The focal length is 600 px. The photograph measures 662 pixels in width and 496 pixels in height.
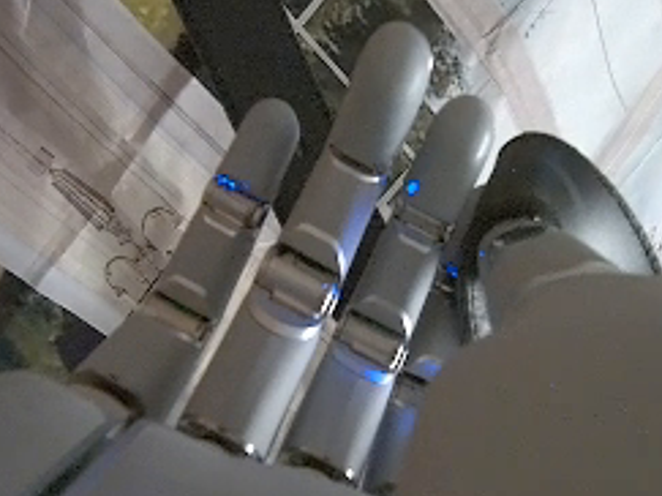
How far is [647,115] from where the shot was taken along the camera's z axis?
583 millimetres

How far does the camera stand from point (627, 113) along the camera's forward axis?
0.565m

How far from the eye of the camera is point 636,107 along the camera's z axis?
1.866ft

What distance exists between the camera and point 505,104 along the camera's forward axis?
0.509 m

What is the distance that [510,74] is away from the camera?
19.84 inches
